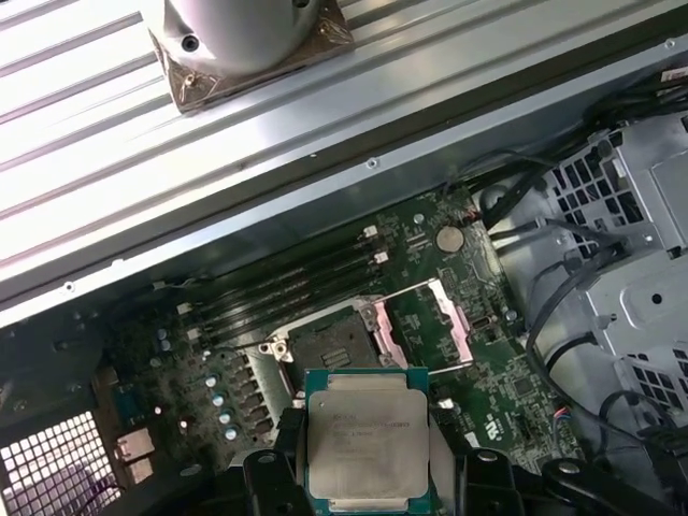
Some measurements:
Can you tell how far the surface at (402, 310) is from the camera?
about 12.7 inches
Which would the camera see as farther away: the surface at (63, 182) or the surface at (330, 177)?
the surface at (63, 182)
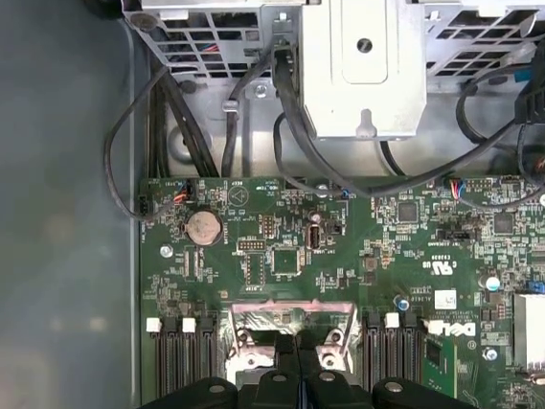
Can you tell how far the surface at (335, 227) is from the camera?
about 8.9 inches
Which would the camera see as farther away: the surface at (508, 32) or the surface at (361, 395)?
the surface at (508, 32)
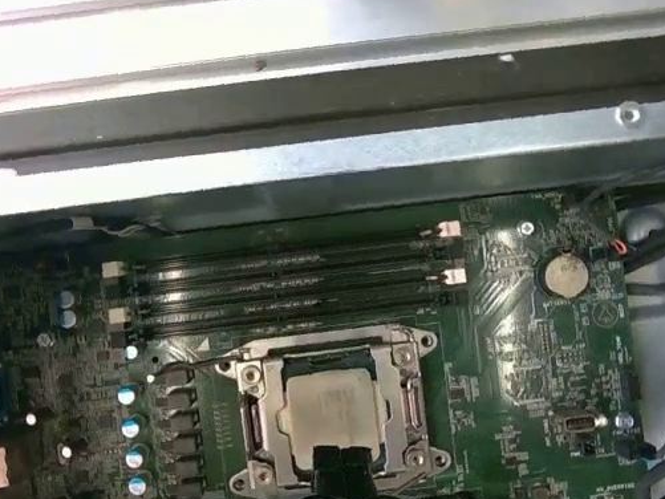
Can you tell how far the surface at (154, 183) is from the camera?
about 3.7 inches
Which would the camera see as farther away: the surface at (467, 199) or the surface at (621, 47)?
the surface at (467, 199)
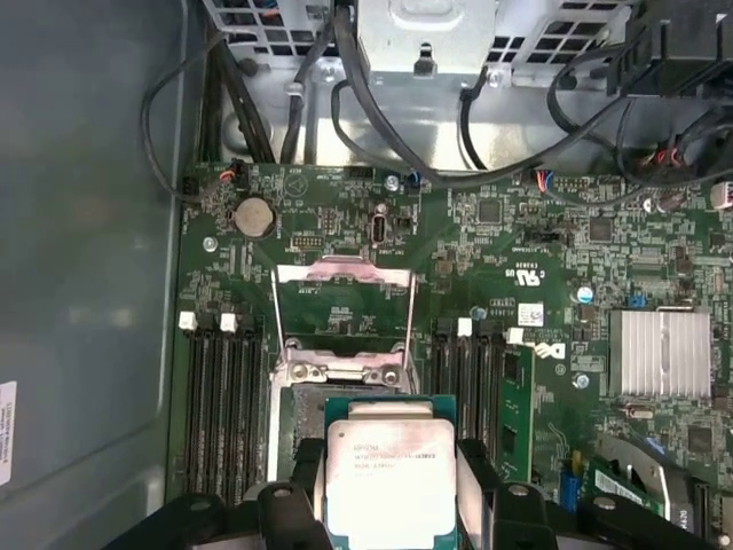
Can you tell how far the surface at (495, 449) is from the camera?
about 8.8 inches
